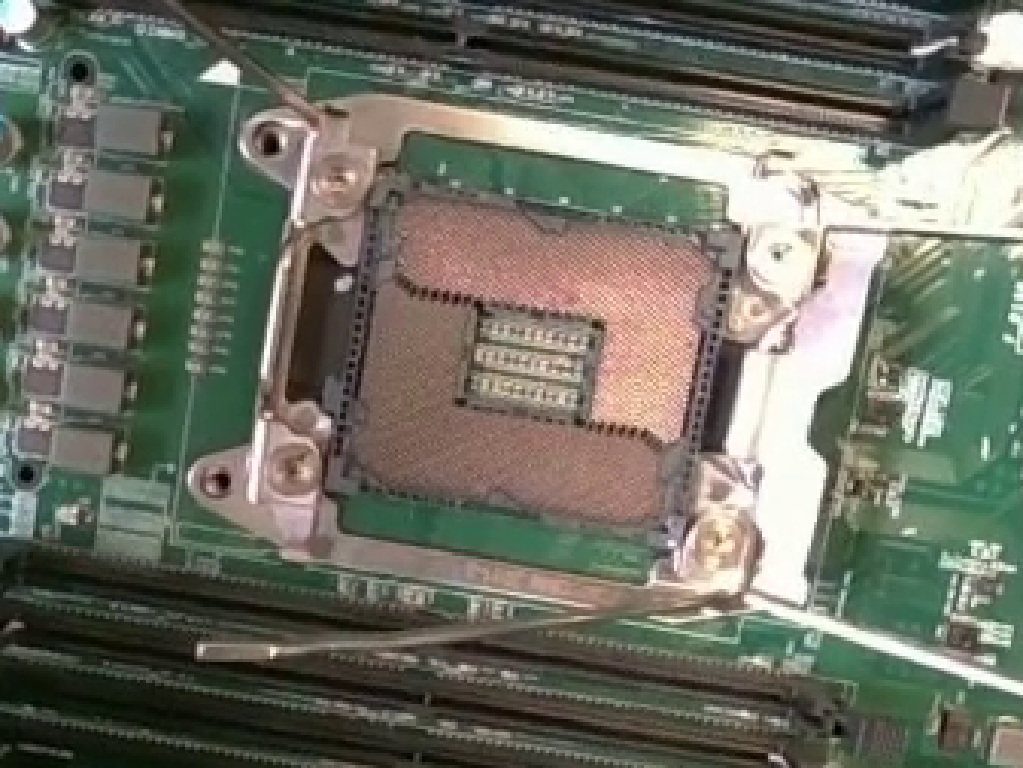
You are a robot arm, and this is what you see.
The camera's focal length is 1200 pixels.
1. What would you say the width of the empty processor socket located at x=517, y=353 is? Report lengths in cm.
That'd be about 6 centimetres.
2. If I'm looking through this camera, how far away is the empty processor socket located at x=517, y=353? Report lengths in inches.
It's 8 inches away.
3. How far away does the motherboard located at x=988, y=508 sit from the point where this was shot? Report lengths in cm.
Roughly 20 centimetres from the viewpoint.
